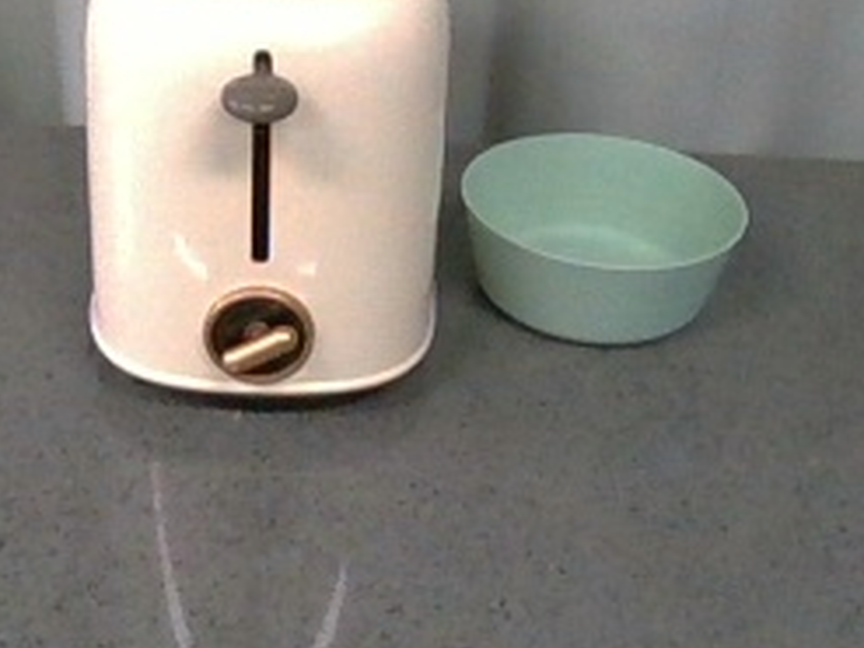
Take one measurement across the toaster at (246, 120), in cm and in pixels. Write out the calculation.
True size: about 12.1 cm
Edge pixels: (89, 120), (442, 120)
Size in pixels = 442 - 89 = 353 px
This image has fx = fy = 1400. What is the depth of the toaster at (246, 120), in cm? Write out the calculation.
Distance from the camera = focal length * true size / size in pixels = 1400 * 12.1 / 353 = 48.0 cm
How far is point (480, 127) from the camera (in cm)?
76.9
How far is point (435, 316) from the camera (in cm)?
60.1
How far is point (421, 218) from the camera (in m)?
0.501
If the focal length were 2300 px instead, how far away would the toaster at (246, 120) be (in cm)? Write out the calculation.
Distance from the camera = focal length * true size / size in pixels = 2300 * 12.1 / 353 = 78.8 cm
